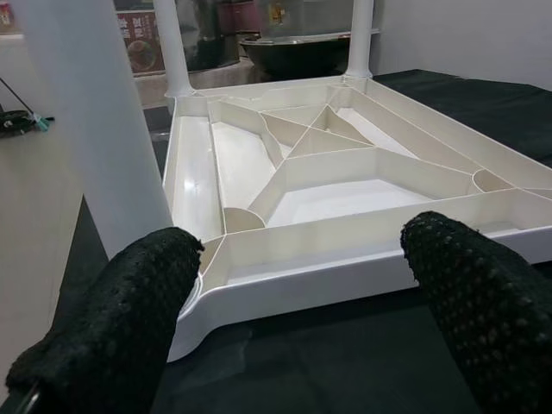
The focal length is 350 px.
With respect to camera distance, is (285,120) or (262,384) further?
(285,120)

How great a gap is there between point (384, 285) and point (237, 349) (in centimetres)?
9.3

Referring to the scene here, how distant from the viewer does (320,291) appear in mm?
201

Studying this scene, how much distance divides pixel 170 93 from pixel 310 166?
0.360 meters

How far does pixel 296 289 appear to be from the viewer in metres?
0.196

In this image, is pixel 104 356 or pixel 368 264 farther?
pixel 368 264

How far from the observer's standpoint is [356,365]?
19.0cm

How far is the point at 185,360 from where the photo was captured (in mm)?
196

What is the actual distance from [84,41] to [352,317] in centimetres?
19.3

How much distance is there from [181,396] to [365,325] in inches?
4.28

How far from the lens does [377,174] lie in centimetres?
33.9

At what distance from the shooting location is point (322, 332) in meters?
0.209

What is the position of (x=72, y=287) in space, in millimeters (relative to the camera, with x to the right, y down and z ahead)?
(-153, 61, 259)

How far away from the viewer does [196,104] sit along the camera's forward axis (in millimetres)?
559

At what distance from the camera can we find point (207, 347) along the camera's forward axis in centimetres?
20.1

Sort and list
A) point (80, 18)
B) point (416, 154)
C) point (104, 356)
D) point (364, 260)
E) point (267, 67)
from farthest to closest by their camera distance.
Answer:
point (267, 67)
point (416, 154)
point (364, 260)
point (80, 18)
point (104, 356)

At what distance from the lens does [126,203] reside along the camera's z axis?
15.5cm

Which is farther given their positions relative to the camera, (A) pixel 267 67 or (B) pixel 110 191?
(A) pixel 267 67

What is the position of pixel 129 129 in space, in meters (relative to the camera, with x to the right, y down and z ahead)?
(-0.064, -0.032, 0.149)

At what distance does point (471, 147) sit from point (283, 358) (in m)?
0.263

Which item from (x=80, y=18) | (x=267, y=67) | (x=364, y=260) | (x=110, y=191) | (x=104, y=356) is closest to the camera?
(x=104, y=356)

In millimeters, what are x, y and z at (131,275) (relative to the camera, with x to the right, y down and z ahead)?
(-29, 14, 70)

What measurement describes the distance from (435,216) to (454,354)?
0.119 feet
